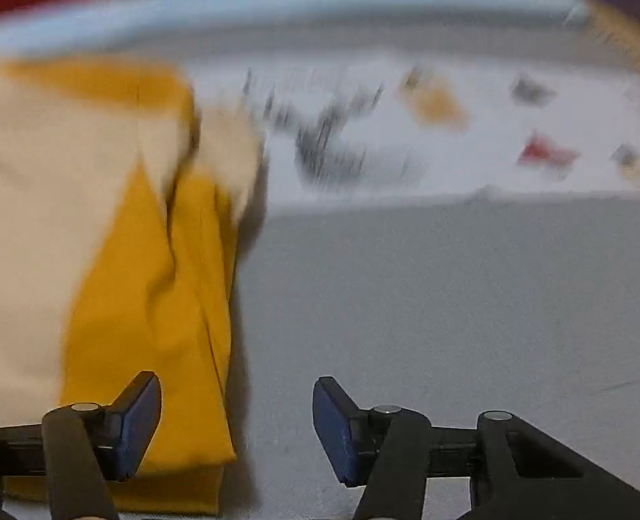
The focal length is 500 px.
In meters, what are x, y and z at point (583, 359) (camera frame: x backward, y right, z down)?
(-0.313, 0.188, 0.068)

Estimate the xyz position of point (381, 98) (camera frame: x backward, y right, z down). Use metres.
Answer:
(-0.560, 0.076, -0.187)

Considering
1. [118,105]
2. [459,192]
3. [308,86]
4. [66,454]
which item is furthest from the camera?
[308,86]

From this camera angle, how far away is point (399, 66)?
633mm

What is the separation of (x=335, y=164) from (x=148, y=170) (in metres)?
0.190

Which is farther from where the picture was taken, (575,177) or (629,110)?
(629,110)

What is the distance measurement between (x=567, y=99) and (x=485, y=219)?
1.136ft

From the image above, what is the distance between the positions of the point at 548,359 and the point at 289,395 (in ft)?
0.583

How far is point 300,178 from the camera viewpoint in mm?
436

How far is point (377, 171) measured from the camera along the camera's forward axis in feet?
1.486

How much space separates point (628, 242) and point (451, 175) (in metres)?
0.187

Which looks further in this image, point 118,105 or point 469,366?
point 118,105

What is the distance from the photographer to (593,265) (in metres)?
0.382

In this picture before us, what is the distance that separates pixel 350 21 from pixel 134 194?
1.996 feet

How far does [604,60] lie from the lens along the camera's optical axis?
0.759 metres

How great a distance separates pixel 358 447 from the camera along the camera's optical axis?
0.305ft

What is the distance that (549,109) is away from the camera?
583 millimetres

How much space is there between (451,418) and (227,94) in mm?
434

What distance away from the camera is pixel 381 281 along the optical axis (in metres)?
0.354

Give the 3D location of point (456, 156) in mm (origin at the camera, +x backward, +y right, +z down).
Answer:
(-482, 139, -103)

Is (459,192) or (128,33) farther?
(128,33)

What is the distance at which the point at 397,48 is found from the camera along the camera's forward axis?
68.3cm

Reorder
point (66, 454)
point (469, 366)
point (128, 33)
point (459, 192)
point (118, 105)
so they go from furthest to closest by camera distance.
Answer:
point (128, 33), point (459, 192), point (118, 105), point (469, 366), point (66, 454)
